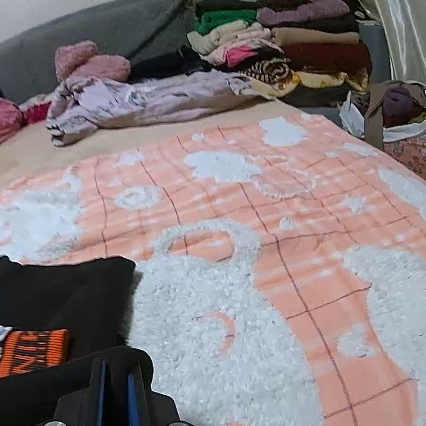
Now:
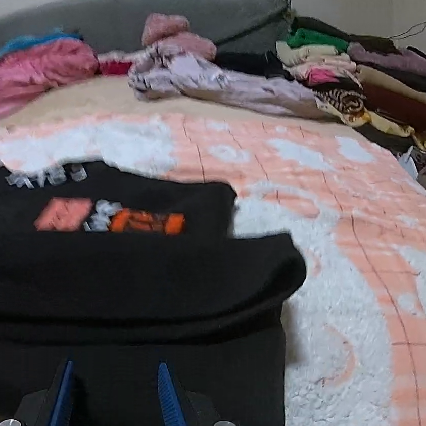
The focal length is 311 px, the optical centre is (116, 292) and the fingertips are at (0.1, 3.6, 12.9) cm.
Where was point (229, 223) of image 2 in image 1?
[126, 307]
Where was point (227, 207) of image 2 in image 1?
[121, 289]
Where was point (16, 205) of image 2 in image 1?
out of view
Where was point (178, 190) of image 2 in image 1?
[70, 281]
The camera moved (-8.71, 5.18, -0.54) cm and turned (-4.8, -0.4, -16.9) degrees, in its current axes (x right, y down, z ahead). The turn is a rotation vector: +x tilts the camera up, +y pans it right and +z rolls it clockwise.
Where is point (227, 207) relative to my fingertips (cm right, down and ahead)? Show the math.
Same point in image 1: (121, 289)
Lens distortion: too large to triangulate
Depth by eye: about 23.9 cm
Right of the camera: about 9.2 cm
Down from the camera: about -7.0 cm
Offset = (right, down, depth) - fingertips = (9.2, -7.0, 23.9) - (0.1, 3.6, 12.9) = (9.1, -10.6, 11.0) cm
Between the fingers? no
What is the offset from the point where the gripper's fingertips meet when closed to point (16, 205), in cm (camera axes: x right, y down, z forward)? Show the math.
Same point in image 1: out of view, so can't triangulate
Depth by eye: about 28.6 cm
Right of the camera: about -9.8 cm
Down from the camera: about -8.6 cm
Offset = (right, down, depth) - fingertips = (-9.8, -8.6, 28.6) - (0.1, 3.6, 12.9) = (-9.9, -12.2, 15.7) cm
Between the fingers? no
